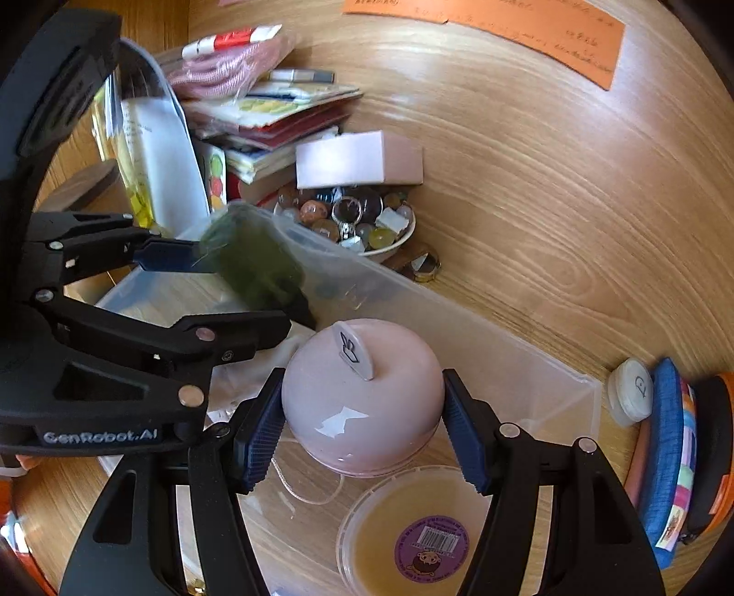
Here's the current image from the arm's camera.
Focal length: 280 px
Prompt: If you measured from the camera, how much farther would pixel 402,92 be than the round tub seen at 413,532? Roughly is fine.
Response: 10 cm.

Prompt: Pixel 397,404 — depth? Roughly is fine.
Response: 8 cm.

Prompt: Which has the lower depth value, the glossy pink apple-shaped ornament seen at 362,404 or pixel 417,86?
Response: The glossy pink apple-shaped ornament seen at 362,404.

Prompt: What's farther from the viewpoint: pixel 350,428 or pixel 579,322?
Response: Pixel 579,322.

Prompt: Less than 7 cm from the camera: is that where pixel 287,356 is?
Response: No.

